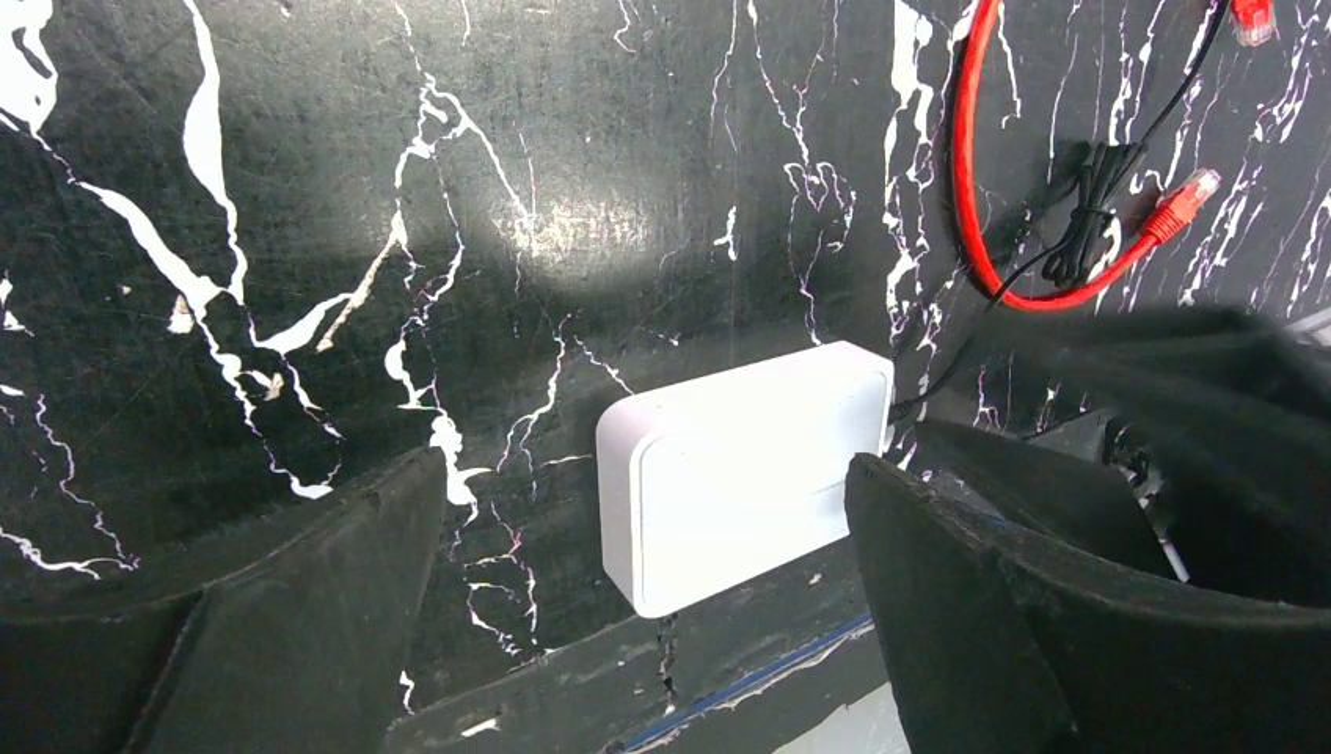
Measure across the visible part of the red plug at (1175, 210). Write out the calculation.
Real size ≈ 4.6 cm
Opposite edges: (1149, 237), (1215, 171)
Size in the image = √((1215 − 1149)² + (237 − 171)²) = 93 px
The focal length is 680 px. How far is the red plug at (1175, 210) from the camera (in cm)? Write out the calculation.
Distance from the camera = focal length × real size ÷ size in the image = 680 × 4.6 ÷ 93 = 33.6 cm
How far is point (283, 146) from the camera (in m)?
0.139
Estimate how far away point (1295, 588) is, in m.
0.166
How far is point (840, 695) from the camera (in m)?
0.340
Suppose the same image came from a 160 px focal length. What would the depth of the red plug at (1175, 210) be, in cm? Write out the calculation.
Distance from the camera = focal length × real size ÷ size in the image = 160 × 4.6 ÷ 93 = 7.9 cm
